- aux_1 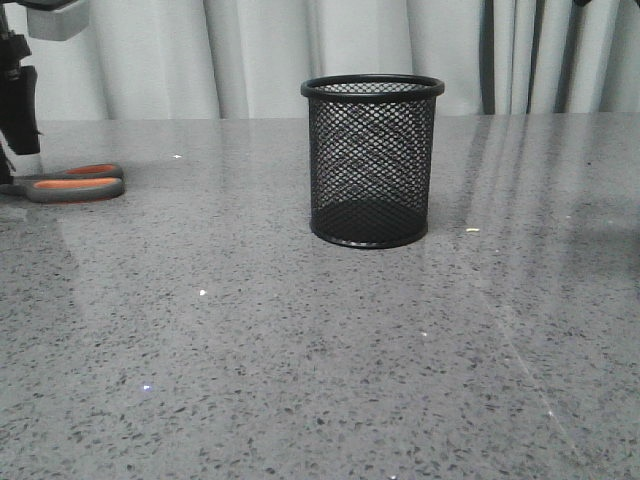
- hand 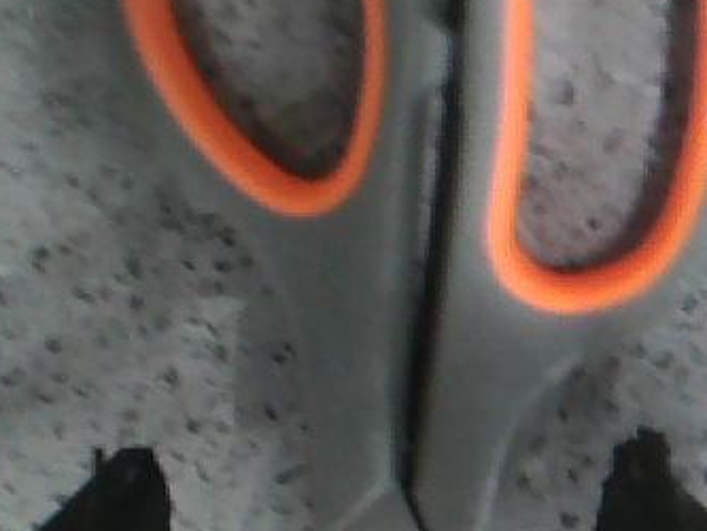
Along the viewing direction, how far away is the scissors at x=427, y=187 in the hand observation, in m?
0.129 m
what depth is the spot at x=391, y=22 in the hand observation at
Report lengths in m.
0.119 m
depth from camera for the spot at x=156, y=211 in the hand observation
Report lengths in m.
0.140 m
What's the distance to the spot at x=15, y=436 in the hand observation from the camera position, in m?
0.153 m
